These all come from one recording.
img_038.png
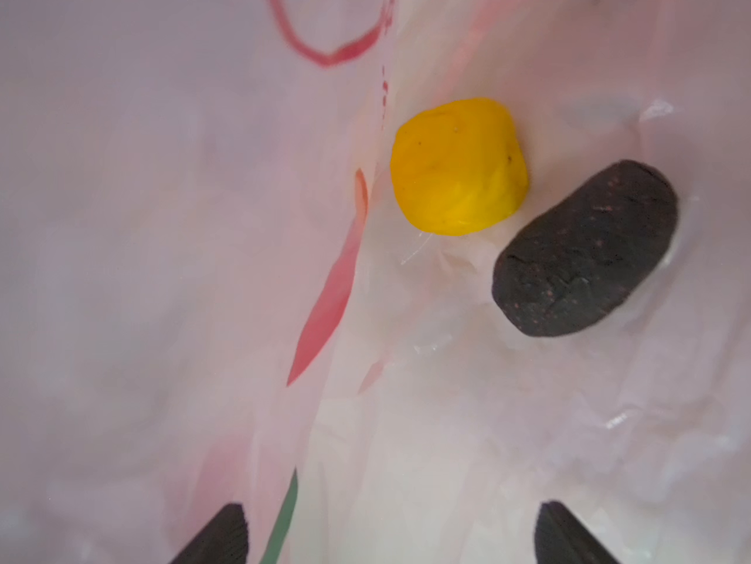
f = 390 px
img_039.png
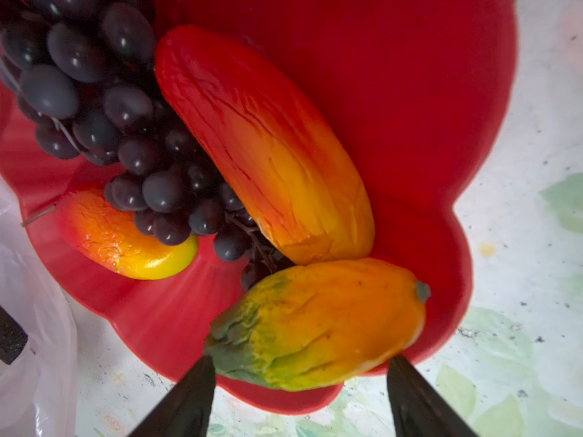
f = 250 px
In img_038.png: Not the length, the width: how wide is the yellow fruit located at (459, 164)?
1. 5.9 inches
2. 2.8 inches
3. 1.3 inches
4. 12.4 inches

2

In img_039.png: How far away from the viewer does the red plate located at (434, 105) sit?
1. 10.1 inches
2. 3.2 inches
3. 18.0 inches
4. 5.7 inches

2

